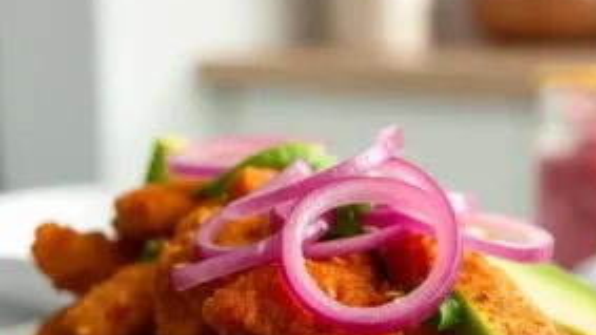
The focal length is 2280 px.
(1) Estimate the distance from the camera to the red onion slice @ [323, 178].
a) 640 mm
b) 1155 mm
Solution: a
(2) Which is closest to the camera between the spot at [472, 323] and the spot at [116, 79]?
a) the spot at [116, 79]
b) the spot at [472, 323]
Solution: b
(3) Along the viewing direction, how far away is the spot at [580, 319]?
a) 1277 mm
b) 682 mm
c) 4478 mm
d) 2391 mm
Solution: b
(4) What is the distance between the camera and the spot at [251, 100]?
a) 1719 mm
b) 808 mm
Solution: a
